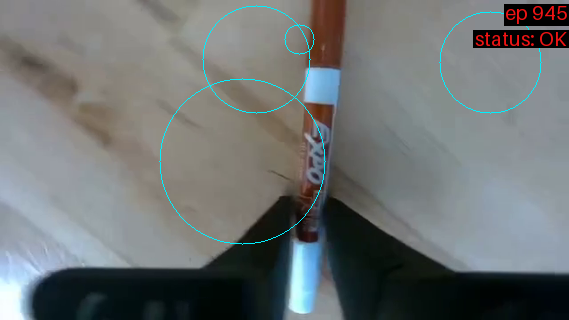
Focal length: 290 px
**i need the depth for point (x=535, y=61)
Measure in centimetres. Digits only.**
8.1

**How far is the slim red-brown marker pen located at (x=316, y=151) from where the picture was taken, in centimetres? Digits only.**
8.0

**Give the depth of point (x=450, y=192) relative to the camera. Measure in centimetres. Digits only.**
9.0

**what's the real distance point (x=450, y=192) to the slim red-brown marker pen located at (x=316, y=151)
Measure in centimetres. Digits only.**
4.6

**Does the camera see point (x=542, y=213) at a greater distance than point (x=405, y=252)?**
Yes

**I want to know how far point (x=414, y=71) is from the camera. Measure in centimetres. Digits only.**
8.2

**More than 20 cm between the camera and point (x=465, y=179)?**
No

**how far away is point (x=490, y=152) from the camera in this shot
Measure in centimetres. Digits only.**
8.7

